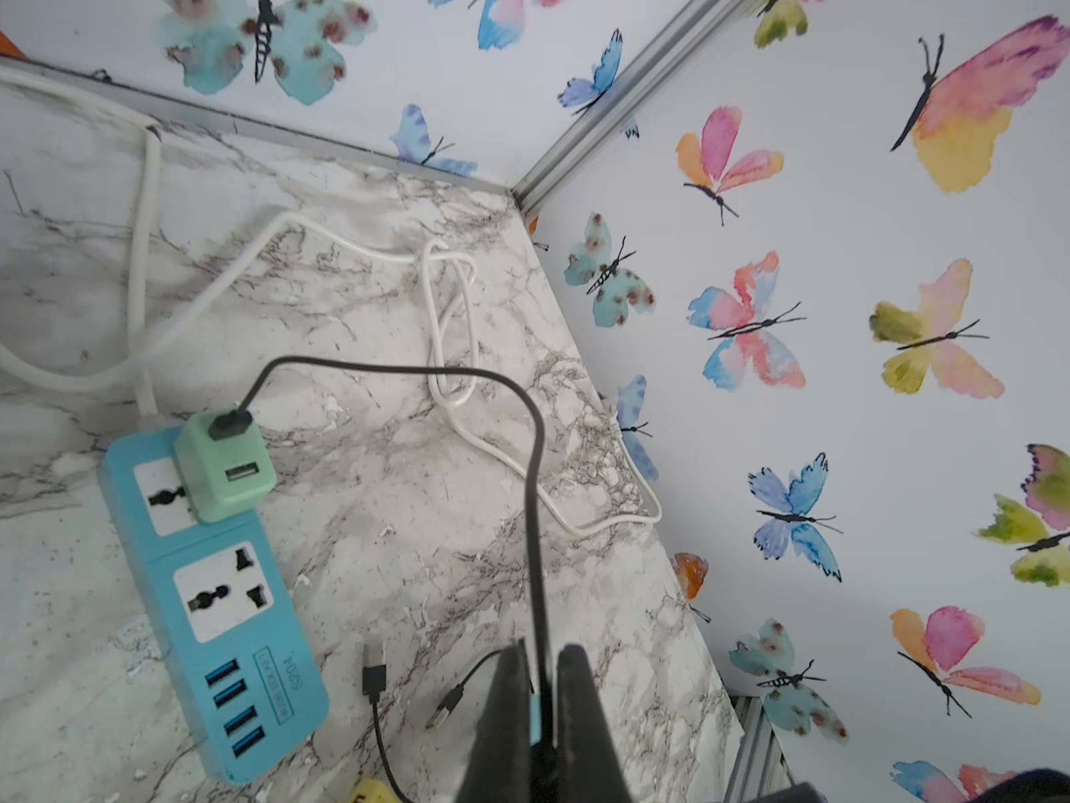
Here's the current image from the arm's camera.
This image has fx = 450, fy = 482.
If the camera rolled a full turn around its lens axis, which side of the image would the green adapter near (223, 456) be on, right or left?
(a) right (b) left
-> (b)
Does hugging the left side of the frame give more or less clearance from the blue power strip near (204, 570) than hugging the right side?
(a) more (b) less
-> (b)
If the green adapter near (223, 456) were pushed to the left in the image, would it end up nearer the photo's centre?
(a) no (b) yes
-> (a)
